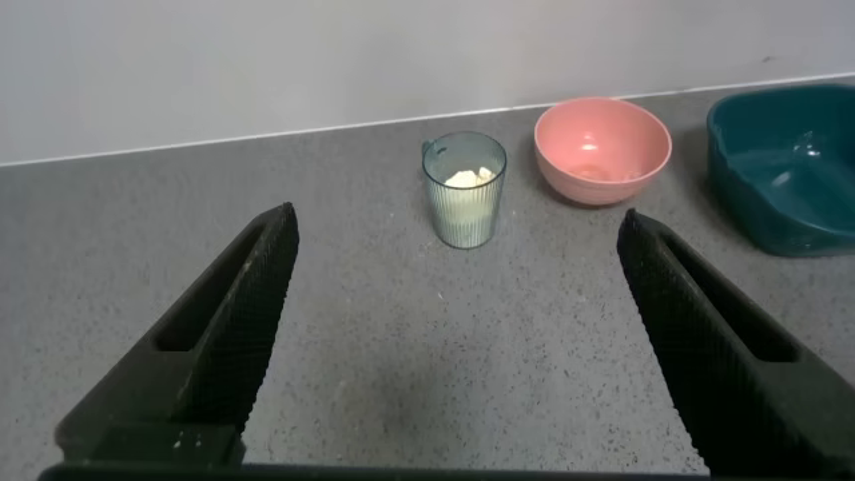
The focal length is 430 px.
- I'm about to grab the cup at column 465, row 190. How wide is it? Use mm.
= 73
- what length is the cup at column 465, row 190
Use mm.
= 129
- hey which is further back, the cup at column 465, row 190 or the pink bowl at column 603, row 148
= pink bowl
